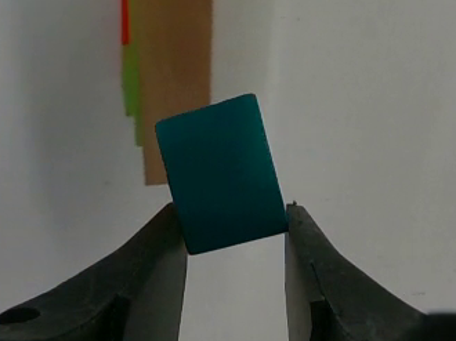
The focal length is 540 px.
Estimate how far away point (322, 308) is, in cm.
7.8
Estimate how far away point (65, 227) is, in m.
0.321
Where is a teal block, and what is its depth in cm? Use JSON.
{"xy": [214, 145], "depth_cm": 13.0}
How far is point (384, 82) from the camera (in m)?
0.306
